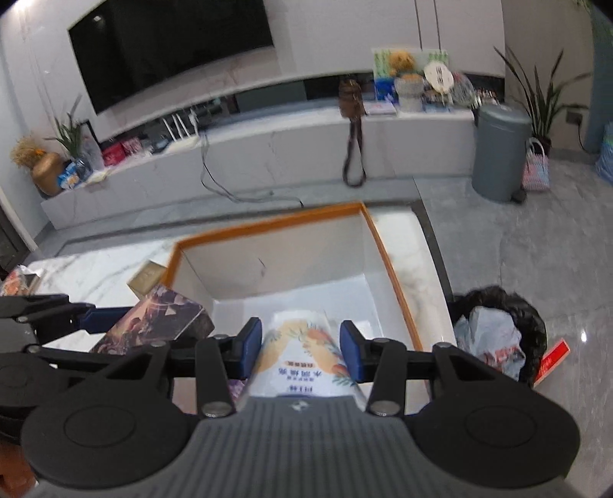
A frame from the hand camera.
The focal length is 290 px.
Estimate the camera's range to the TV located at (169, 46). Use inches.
approximately 40.1in
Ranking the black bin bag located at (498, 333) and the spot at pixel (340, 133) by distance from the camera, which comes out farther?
the spot at pixel (340, 133)
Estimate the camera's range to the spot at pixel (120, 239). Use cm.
approximately 140.7cm
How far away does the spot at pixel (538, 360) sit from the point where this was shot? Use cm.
approximately 34.6cm
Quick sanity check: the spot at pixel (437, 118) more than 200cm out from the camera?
no
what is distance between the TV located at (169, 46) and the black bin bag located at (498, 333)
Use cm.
approximately 165.6cm
